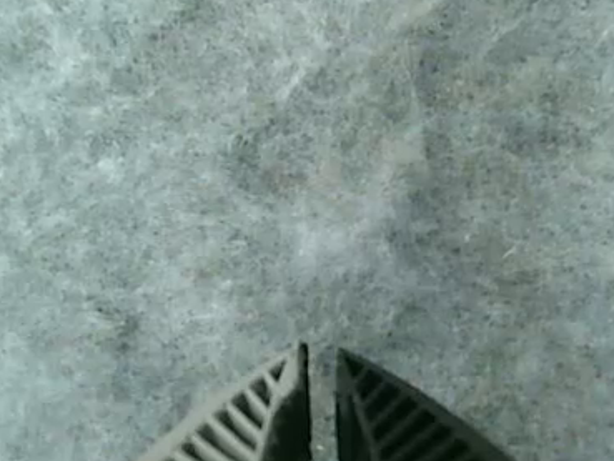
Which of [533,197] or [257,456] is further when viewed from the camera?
[533,197]

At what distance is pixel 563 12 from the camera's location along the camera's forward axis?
15.4 cm

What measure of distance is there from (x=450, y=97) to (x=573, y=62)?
0.086ft

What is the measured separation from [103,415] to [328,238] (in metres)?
0.053

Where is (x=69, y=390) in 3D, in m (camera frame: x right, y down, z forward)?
(-0.044, 0.030, 0.144)

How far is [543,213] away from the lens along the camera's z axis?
0.143 meters

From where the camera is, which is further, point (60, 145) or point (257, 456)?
point (60, 145)

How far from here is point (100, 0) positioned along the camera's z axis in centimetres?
16.5

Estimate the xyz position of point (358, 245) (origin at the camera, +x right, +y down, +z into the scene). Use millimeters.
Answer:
(10, 3, 145)

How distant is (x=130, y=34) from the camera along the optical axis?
16.2cm

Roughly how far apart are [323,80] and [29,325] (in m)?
0.074

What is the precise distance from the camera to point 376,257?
144mm

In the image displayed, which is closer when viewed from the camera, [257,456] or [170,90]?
[257,456]

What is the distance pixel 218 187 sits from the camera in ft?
0.497

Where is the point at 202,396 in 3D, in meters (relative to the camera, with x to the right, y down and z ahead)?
(-0.019, 0.031, 0.141)

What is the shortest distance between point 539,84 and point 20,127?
4.10 inches

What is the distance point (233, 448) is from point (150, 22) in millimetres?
95

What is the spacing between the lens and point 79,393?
0.143 meters

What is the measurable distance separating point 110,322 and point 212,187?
3.2 cm

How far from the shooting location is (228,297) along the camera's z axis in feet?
0.477

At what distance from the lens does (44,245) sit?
15.2 cm
